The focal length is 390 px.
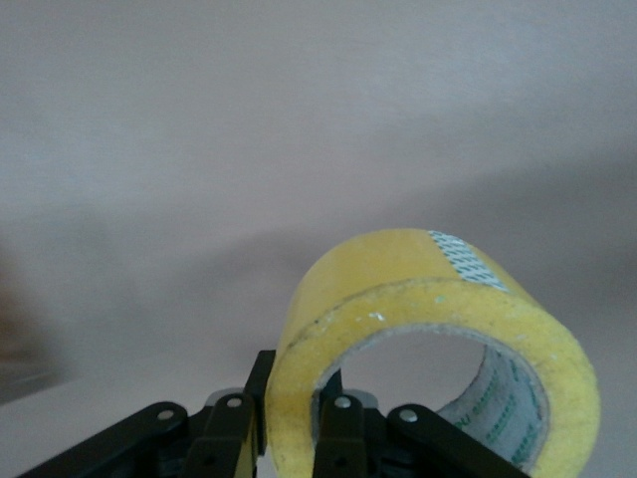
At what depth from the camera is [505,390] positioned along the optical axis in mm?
156

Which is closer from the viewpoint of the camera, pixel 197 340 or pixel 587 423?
pixel 587 423

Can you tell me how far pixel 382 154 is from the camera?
0.31 metres

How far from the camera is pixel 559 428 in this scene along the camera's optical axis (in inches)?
4.83

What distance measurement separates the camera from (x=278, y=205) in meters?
0.31

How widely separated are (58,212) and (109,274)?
6.0cm

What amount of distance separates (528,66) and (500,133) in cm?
5.5

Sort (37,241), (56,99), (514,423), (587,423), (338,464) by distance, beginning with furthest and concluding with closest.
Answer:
(37,241)
(56,99)
(514,423)
(587,423)
(338,464)

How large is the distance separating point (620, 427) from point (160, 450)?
0.48 meters

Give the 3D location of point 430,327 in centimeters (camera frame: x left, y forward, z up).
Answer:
(-3.2, 11.3, -2.5)

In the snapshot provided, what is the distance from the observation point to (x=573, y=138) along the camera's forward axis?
320 mm

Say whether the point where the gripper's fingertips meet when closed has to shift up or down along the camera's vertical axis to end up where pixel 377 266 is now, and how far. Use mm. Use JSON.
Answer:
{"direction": "up", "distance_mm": 55}

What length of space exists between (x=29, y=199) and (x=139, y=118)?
0.11 meters

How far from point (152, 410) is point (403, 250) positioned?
0.09 m

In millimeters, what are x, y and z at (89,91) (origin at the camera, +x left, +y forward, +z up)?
(168, 277, 110)

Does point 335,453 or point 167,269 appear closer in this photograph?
point 335,453

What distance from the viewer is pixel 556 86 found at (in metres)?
0.31

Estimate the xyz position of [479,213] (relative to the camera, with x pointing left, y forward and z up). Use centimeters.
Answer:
(-13.4, 32.7, 2.5)

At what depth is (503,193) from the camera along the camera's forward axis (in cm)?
32.5

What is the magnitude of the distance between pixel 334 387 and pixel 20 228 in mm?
294

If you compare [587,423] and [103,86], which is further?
[103,86]

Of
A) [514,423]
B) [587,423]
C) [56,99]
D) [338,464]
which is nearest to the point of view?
[338,464]

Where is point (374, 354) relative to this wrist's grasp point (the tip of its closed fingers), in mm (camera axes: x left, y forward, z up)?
(-58, 183, -38)

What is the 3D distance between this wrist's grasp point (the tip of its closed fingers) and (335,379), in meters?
0.04

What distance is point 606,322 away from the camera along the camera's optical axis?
36.5cm

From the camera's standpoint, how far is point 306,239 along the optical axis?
31.8 cm

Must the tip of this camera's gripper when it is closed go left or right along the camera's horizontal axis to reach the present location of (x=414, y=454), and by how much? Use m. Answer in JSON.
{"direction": "right", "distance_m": 0.035}
